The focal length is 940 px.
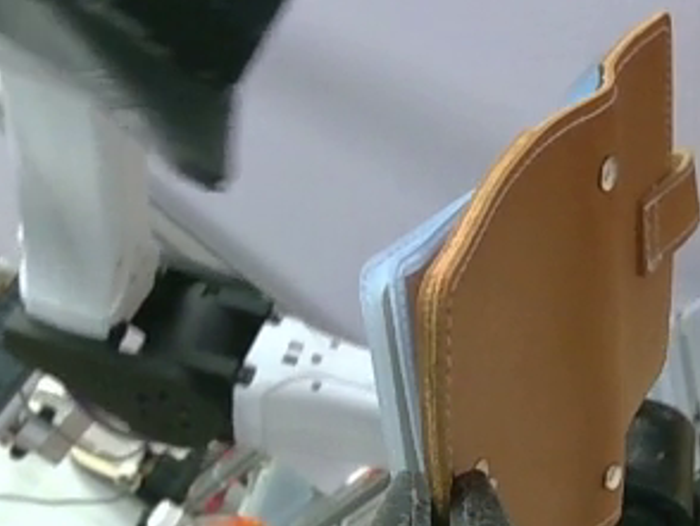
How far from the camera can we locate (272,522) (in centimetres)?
135.6

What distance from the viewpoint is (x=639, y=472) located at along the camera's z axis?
0.482 m

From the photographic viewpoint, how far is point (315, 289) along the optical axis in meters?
0.855

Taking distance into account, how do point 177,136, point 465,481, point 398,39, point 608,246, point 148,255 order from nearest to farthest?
point 465,481
point 608,246
point 177,136
point 148,255
point 398,39

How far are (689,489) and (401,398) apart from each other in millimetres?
409

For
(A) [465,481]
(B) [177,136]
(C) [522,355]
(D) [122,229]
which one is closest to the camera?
(A) [465,481]

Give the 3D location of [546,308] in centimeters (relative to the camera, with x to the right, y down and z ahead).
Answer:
(3.6, 0.8, 17.1)

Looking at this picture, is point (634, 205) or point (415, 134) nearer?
point (634, 205)

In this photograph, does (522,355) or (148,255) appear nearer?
(522,355)

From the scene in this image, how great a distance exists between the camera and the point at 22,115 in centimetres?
44.4

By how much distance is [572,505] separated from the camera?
0.635 ft

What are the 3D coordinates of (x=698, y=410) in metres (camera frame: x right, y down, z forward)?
(0.269, 0.113, 0.691)

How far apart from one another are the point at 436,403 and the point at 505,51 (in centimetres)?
59.7

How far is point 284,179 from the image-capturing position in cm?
79.7

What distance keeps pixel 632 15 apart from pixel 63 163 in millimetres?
415

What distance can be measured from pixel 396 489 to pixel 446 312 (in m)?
0.028

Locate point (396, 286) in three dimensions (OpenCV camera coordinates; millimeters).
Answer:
(7, 4, 138)

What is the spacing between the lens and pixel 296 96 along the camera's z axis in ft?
2.472

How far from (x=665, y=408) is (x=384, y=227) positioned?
1.122 ft

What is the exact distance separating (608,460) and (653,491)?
29.9cm

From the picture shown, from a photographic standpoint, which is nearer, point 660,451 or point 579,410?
point 579,410

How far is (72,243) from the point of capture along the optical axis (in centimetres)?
48.4

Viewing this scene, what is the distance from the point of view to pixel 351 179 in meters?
0.784
